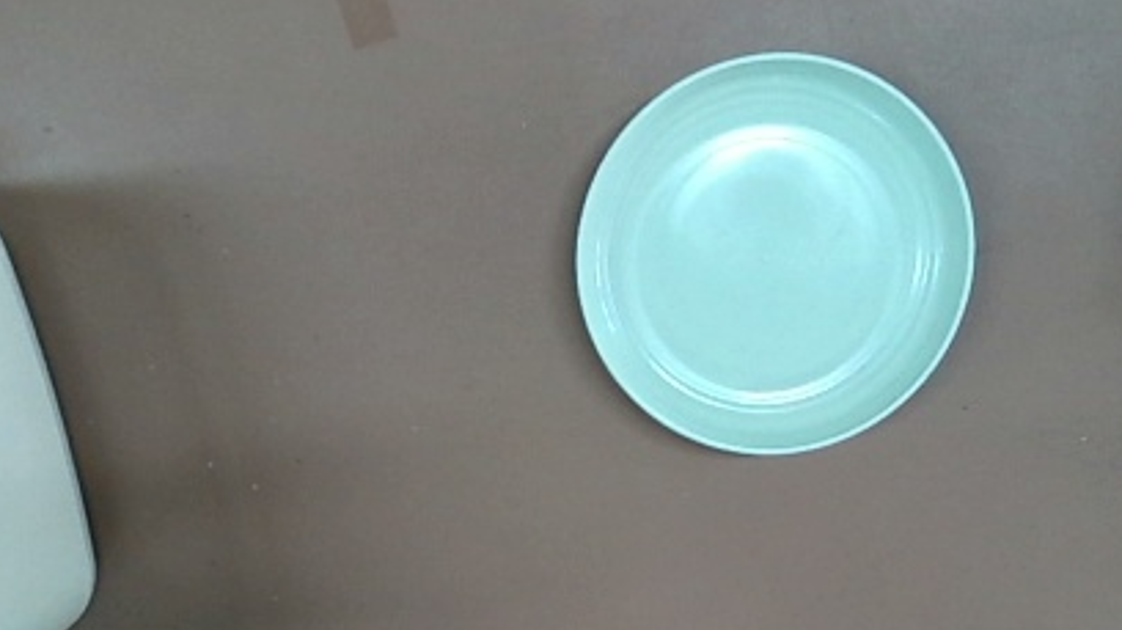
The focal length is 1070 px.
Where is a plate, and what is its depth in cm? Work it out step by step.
Location: (776, 229)
Edges: (775, 53), (775, 452)
Size in pixels = 452 - 53 = 399 px
True size: about 20.0 cm
Distance = focal length * true size / size in pixels = 1070 * 20.0 / 399 = 53.6 cm
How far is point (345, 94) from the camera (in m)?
0.541
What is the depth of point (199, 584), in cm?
59.7
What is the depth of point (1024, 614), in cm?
59.2
